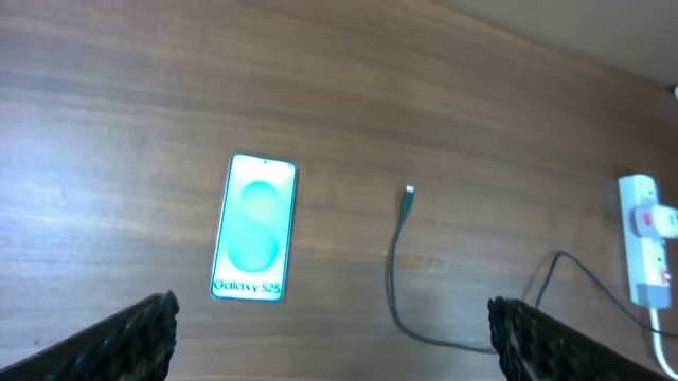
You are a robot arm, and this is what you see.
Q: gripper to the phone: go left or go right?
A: left
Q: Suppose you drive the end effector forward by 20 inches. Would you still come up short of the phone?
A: nope
